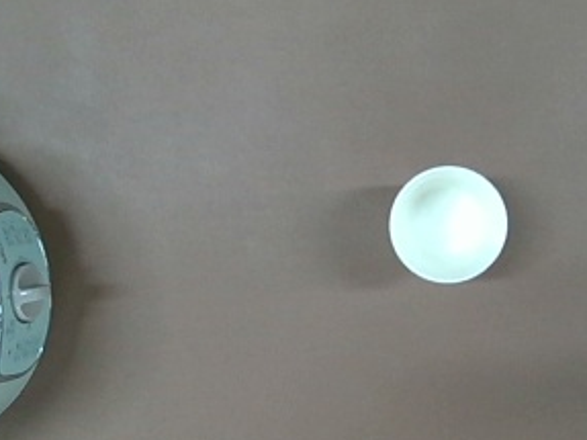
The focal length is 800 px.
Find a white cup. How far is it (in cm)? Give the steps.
Location: (448, 222)
Edge pixels: (389, 225), (508, 225)
Size in pixels = 508 - 389 = 119 px
True size ≈ 8.0 cm
Depth = focal length · true size / size in pixels = 800 · 8.0 / 119 = 53.8 cm
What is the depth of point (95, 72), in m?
0.604
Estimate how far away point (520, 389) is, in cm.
61.6
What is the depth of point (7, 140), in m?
0.612
